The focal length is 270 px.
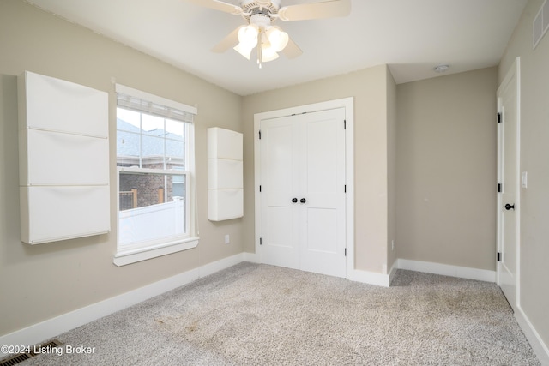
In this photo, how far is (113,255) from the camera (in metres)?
2.45

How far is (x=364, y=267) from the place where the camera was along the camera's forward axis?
3158mm

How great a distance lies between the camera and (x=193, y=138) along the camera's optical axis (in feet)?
10.8

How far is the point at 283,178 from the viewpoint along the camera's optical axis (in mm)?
3738

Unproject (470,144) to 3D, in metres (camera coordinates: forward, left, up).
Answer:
(3.22, -2.38, 0.47)

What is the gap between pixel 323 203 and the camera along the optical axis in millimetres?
3430

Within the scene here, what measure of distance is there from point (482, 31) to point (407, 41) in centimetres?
61

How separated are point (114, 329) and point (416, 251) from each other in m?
3.50

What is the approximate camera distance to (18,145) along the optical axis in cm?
193

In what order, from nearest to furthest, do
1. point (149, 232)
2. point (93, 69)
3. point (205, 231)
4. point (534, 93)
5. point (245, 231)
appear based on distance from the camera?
point (534, 93), point (93, 69), point (149, 232), point (205, 231), point (245, 231)

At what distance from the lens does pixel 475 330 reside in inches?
82.1

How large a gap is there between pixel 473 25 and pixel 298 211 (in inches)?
102

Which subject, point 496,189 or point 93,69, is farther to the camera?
point 496,189

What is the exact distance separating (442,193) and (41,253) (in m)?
4.17

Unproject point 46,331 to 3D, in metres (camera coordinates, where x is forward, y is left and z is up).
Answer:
(2.03, 1.74, -1.13)

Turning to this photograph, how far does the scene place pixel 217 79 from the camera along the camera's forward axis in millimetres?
3418

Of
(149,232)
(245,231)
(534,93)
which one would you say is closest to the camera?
(534,93)

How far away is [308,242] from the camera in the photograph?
11.7 ft

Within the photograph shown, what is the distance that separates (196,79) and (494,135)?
3621mm

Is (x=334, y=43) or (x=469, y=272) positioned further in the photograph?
(x=469, y=272)

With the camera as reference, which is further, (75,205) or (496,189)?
(496,189)

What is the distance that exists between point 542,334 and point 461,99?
8.47 ft

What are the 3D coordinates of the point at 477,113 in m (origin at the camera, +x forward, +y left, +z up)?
(3.18, -2.43, 0.83)
